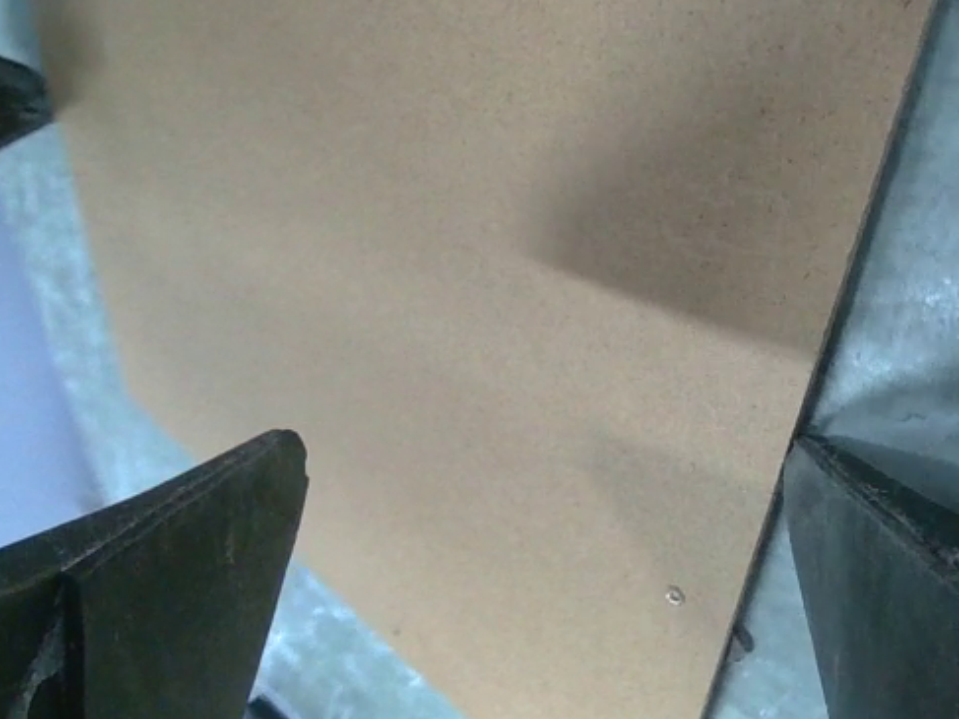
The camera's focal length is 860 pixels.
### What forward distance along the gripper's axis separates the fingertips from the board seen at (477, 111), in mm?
Around 66mm forward.

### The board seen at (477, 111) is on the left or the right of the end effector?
Easy: left.

